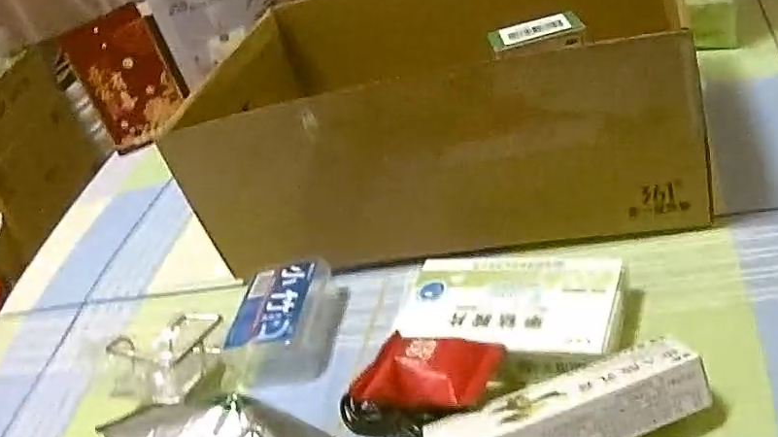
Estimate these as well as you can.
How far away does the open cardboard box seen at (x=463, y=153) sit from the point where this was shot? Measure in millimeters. 416
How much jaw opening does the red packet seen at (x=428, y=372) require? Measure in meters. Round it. 0.04
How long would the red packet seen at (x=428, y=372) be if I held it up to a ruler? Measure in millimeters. 64
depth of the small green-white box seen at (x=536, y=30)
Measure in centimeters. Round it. 42
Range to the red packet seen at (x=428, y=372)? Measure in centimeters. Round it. 34
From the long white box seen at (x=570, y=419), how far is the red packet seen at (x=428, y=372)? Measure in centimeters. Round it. 8
